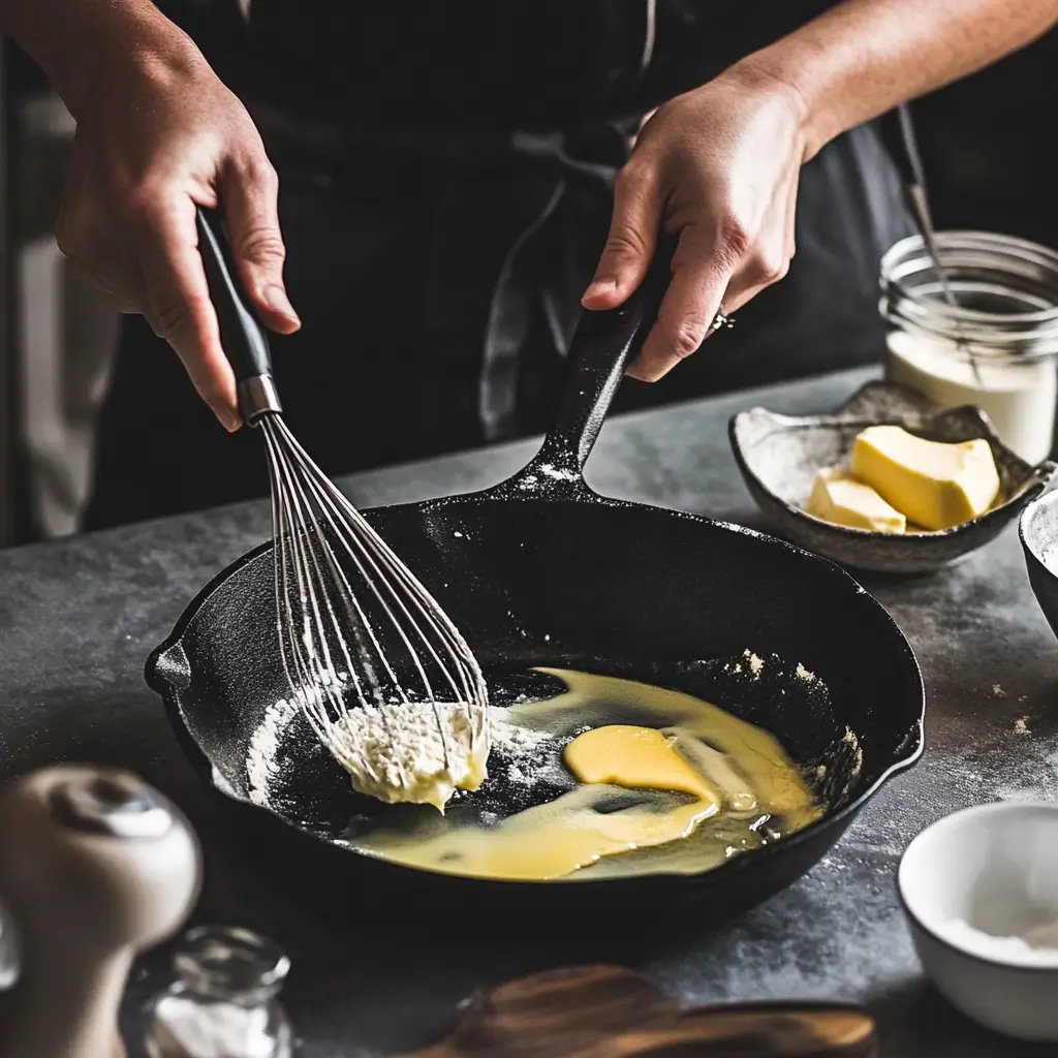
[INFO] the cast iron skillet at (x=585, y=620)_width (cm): 27.2
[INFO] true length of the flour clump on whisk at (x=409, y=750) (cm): 5.1
